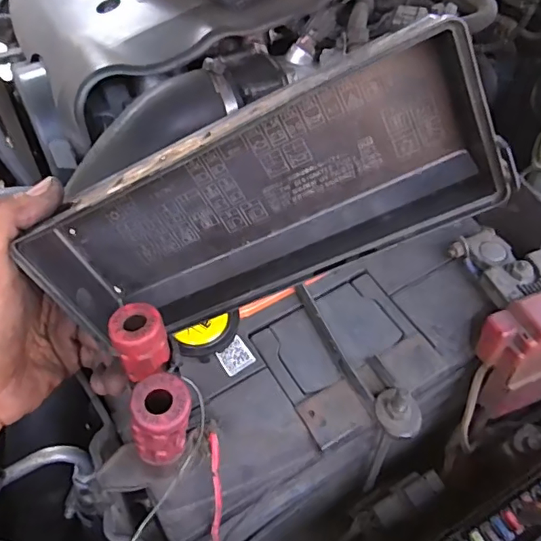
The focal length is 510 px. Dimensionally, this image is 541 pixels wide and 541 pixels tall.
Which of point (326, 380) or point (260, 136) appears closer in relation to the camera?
point (260, 136)

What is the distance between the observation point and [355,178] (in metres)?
0.269

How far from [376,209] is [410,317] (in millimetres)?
113

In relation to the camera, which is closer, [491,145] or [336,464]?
[491,145]

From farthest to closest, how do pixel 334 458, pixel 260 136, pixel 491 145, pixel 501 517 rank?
pixel 334 458
pixel 501 517
pixel 260 136
pixel 491 145

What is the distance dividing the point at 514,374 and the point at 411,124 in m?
0.182

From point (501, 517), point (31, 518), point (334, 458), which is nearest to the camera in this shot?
point (501, 517)

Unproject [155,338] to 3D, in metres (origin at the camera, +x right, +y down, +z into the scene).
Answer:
(-0.047, 0.028, 0.213)

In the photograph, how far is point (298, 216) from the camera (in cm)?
28.3

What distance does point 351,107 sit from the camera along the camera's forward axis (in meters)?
0.247

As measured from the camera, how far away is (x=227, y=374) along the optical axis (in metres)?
0.335

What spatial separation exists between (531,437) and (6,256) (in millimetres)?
356

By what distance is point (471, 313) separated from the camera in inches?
14.02

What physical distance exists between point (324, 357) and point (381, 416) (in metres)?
0.053

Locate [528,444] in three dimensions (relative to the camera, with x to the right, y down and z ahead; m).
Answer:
(0.180, 0.121, 0.362)

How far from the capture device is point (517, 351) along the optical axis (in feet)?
1.056

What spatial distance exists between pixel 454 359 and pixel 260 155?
0.645ft

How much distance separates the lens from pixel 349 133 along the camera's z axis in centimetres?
25.6

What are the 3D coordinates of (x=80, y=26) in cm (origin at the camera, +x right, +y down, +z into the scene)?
(-21.2, -27.3, 57.0)

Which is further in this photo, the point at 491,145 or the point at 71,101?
the point at 71,101

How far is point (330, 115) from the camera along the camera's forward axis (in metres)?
0.250

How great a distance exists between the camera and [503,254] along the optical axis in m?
0.358

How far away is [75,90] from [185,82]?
10.9 centimetres
